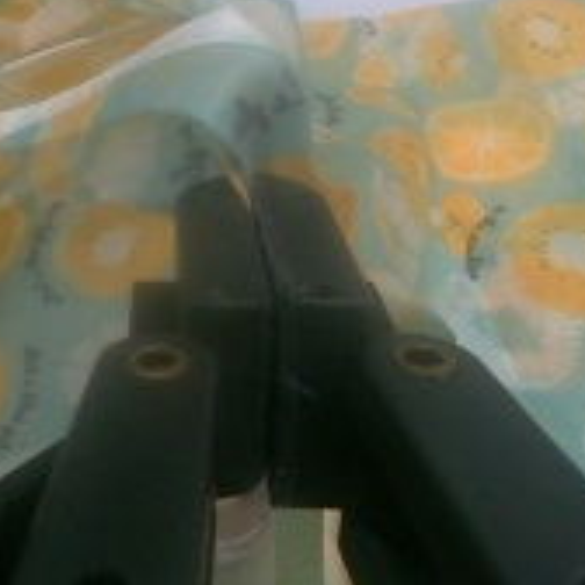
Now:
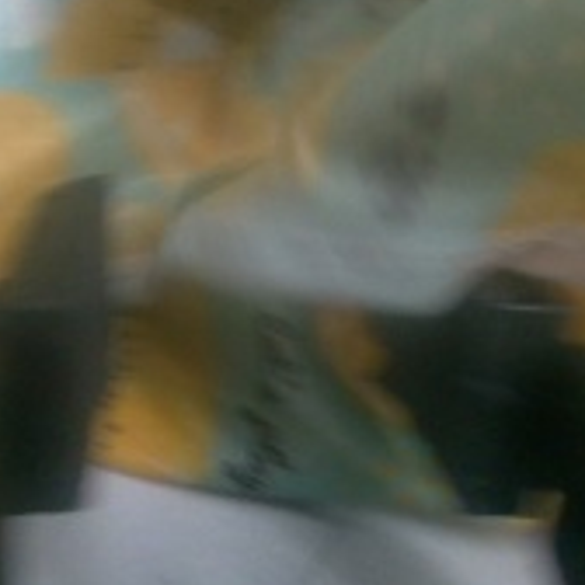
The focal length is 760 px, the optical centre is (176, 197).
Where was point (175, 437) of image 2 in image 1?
out of view
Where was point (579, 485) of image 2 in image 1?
on the gripper
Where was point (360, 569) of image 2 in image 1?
out of view
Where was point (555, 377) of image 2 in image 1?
on the gripper
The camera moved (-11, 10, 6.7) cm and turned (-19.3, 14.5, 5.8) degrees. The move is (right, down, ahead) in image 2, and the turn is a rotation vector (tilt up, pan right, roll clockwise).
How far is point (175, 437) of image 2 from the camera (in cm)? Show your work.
Match in image 1: out of view, so can't triangulate
Depth by eye: about 9.2 cm
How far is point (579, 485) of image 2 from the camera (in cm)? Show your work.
Match in image 1: it moves with the camera, so can't triangulate
Depth by eye: about 6.9 cm
